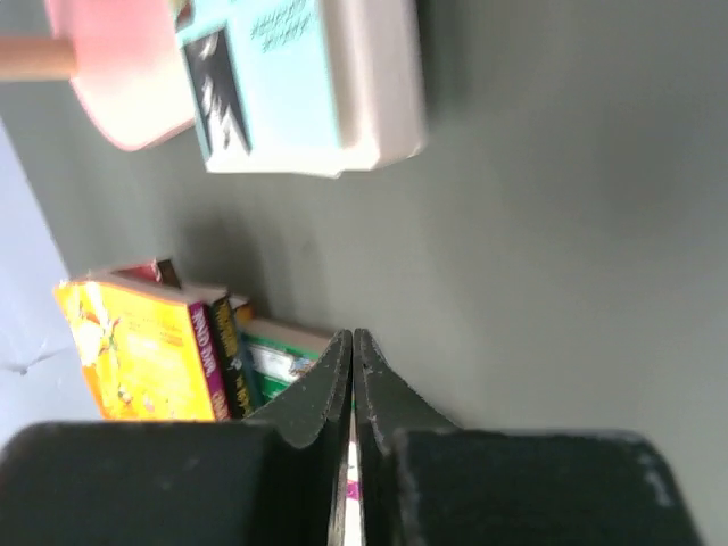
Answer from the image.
The spot at pixel (364, 251) and the spot at pixel (704, 485): which one is nearer to the camera? Answer: spot at pixel (704, 485)
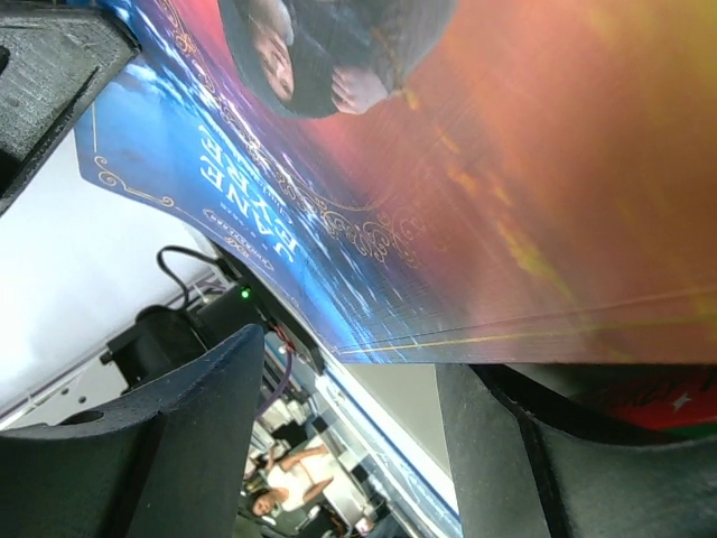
The spot at pixel (186, 317) and the spot at pixel (24, 28): which one is nearer to the camera? Answer: spot at pixel (24, 28)
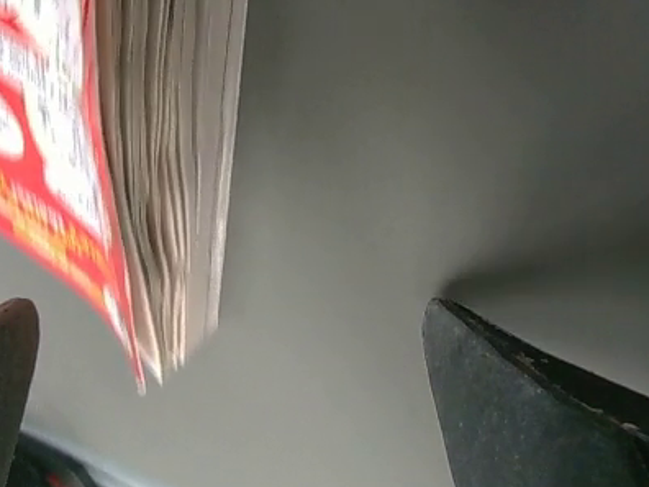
The spot at pixel (584, 295) and the spot at pixel (200, 482): which one is nearer to the camera? Answer: spot at pixel (584, 295)
